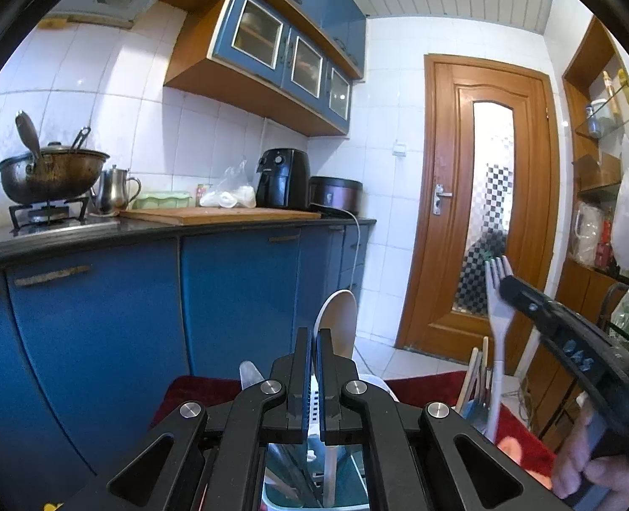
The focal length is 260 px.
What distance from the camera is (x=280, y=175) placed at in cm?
108.0

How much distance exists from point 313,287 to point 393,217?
0.745 metres

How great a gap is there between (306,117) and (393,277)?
106.6cm

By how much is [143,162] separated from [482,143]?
168.5 cm

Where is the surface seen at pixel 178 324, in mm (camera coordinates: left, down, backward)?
(308, 153, -515)

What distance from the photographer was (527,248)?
1118 millimetres

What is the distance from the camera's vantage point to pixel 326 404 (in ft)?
0.237

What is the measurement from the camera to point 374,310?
1633mm

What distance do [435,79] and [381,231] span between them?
1.074 m

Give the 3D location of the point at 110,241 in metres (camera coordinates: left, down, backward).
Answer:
(0.353, -0.028, -0.350)

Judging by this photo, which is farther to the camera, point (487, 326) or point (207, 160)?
point (487, 326)

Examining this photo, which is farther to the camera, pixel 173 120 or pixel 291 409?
pixel 173 120

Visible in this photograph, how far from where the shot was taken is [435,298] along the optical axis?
4.702ft

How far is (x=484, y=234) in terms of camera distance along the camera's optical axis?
1256 mm

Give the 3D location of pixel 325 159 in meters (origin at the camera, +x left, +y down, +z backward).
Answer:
(-0.071, -0.646, -1.665)

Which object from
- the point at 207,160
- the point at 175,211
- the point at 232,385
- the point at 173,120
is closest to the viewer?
the point at 232,385

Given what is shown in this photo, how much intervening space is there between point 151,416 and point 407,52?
85.83 inches

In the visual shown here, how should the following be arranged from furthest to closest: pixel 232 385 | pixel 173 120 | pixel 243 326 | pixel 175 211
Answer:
pixel 173 120, pixel 243 326, pixel 175 211, pixel 232 385

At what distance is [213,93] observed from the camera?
91.7cm

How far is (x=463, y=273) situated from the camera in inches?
52.88

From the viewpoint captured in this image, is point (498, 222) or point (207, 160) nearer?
point (207, 160)

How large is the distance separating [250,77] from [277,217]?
577 mm

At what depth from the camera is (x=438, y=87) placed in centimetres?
123.0
